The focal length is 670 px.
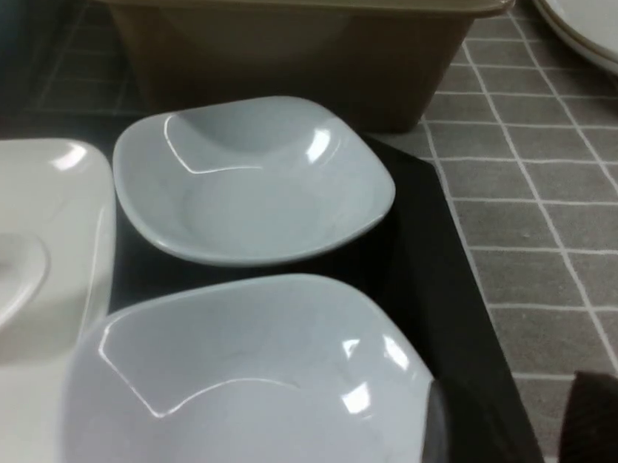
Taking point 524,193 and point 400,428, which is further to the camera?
point 524,193

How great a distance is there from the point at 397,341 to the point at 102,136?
20.8 cm

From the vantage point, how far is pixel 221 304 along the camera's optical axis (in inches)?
10.36

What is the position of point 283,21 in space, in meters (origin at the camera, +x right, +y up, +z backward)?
(-0.013, 0.104, -0.336)

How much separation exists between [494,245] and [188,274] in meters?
0.152

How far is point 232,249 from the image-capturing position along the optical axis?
0.311m

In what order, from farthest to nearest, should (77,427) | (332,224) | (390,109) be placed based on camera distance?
(390,109)
(332,224)
(77,427)

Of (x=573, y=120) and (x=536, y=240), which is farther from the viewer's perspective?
(x=573, y=120)

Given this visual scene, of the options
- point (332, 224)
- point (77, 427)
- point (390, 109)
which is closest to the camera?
point (77, 427)

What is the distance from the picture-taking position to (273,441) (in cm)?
23.8

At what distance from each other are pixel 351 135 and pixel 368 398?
14.8cm

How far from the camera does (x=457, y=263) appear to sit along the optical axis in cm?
27.5

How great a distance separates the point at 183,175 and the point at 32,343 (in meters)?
0.118

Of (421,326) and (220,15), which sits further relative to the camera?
(220,15)

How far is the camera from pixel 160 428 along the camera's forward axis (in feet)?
0.777

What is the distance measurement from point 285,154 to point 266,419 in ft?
0.535

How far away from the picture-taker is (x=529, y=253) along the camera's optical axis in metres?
0.336

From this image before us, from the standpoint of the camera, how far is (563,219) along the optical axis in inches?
14.06

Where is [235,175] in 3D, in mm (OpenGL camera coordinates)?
(-39, 30, -359)

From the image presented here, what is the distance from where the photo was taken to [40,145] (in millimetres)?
327

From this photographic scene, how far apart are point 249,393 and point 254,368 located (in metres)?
0.011

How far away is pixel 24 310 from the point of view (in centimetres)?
27.6

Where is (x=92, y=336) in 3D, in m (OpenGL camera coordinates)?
(-0.078, -0.038, -0.239)
